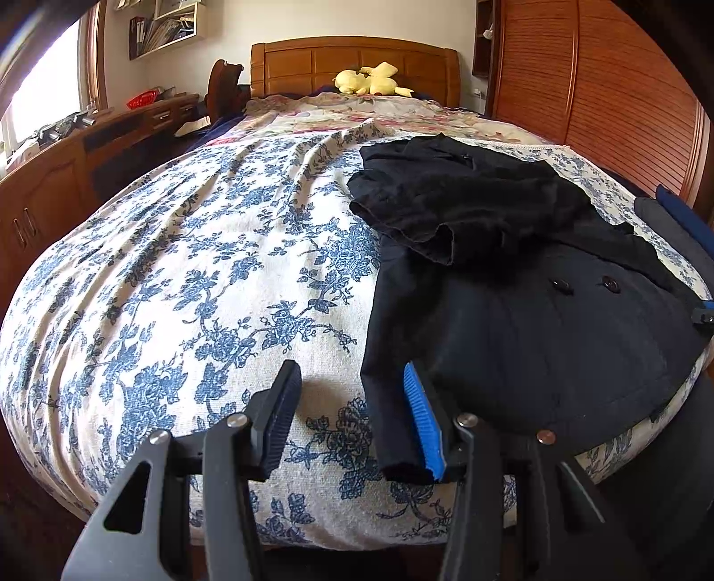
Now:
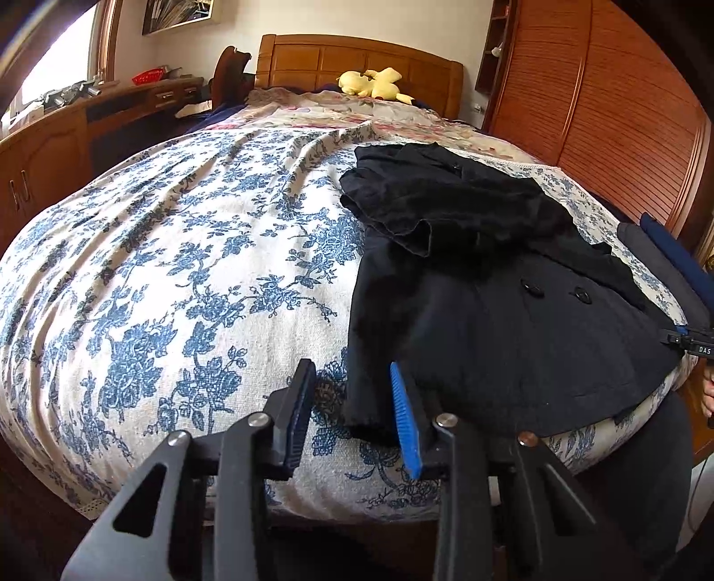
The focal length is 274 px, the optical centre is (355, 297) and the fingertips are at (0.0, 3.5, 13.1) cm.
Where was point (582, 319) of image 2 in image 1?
[612, 312]
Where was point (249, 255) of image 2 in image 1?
[258, 279]
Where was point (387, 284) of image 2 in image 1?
[407, 300]
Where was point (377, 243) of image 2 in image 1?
[393, 253]
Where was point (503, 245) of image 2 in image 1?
[527, 240]
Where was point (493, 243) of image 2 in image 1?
[517, 240]
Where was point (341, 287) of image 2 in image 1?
[358, 308]
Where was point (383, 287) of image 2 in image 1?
[403, 304]
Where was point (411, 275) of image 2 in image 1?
[432, 288]
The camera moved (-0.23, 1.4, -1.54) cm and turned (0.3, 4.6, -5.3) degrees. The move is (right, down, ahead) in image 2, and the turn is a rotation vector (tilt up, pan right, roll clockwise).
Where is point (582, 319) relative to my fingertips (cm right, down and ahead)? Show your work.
In image 1: (612, 312)
Lens distortion: too large to triangulate
Estimated depth ≈ 19.3 cm
Right of the camera ≈ 21.6 cm
Down from the camera ≈ 2.1 cm
Offset = (right, down, depth) - fingertips = (21.6, 2.1, 19.3) - (0.0, 3.5, 13.1) = (21.6, -1.4, 6.2) cm
Between the fingers? no
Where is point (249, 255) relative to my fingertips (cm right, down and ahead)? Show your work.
In image 1: (258, 279)
Lens distortion: too large to triangulate
Estimated depth ≈ 20.7 cm
Right of the camera ≈ -8.5 cm
Down from the camera ≈ -3.4 cm
Offset = (right, down, depth) - fingertips = (-8.5, -3.4, 20.7) - (0.0, 3.5, 13.1) = (-8.5, -6.9, 7.6) cm
Between the fingers? no
